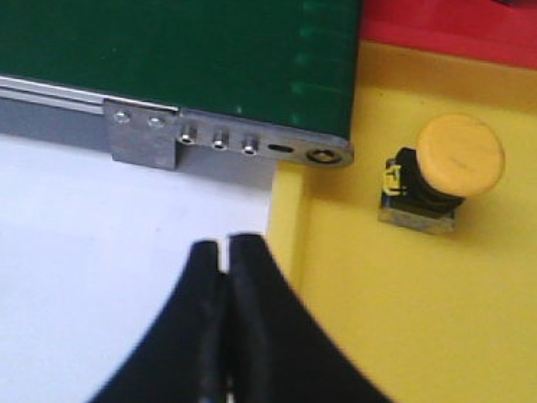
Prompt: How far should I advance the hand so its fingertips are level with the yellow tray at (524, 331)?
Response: ~0.187 m

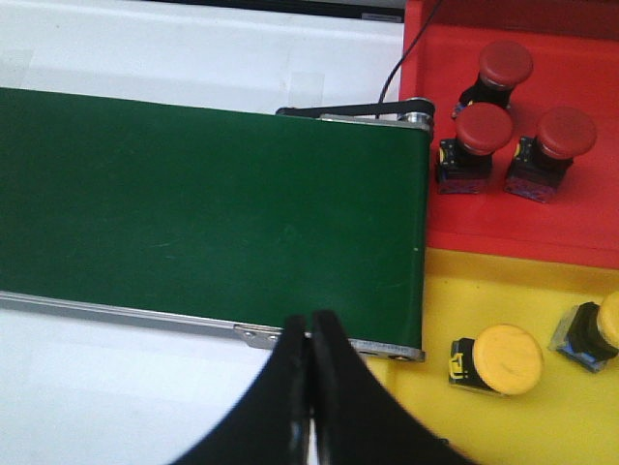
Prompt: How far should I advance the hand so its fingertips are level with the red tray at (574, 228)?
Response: ~0.249 m

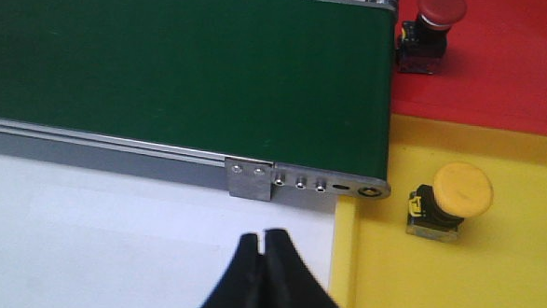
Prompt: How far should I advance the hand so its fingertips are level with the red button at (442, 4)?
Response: ~0.282 m

